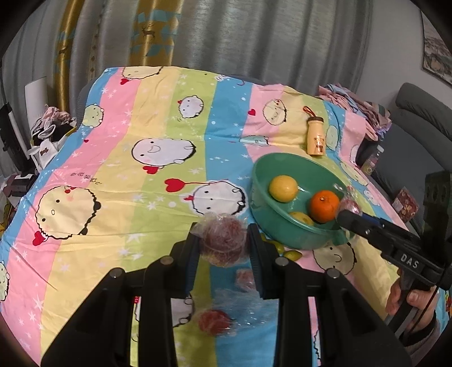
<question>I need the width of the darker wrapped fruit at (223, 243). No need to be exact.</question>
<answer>~3cm</answer>
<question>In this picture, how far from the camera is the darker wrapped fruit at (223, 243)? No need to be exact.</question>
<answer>~10cm</answer>
